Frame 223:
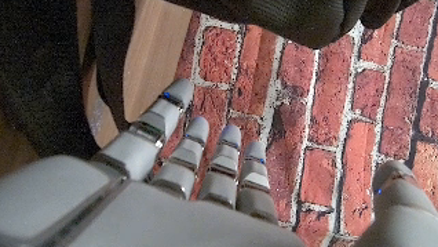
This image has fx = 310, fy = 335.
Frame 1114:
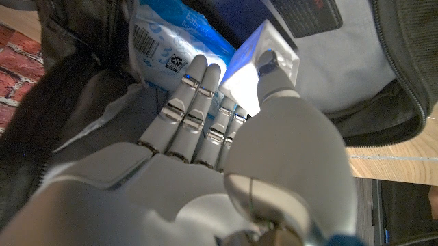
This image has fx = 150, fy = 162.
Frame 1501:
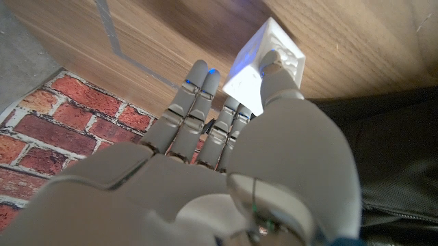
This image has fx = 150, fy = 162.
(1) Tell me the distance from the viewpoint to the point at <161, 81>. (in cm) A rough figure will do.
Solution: 32 centimetres.
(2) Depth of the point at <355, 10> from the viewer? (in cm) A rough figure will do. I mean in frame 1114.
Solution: 10 centimetres.
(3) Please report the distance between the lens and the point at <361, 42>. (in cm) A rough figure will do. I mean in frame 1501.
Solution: 14 centimetres.
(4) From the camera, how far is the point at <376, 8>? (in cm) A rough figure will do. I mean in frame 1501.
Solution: 12 centimetres.
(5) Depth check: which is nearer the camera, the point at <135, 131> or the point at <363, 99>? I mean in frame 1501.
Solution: The point at <363, 99>.
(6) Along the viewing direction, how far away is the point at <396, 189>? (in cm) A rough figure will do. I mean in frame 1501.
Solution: 14 centimetres.
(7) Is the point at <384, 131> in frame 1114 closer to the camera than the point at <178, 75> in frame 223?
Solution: Yes.
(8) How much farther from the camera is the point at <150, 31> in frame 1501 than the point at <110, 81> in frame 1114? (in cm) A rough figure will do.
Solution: 8 centimetres.
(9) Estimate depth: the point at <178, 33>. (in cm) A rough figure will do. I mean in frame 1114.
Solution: 17 centimetres.
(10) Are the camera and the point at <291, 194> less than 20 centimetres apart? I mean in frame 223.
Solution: No.
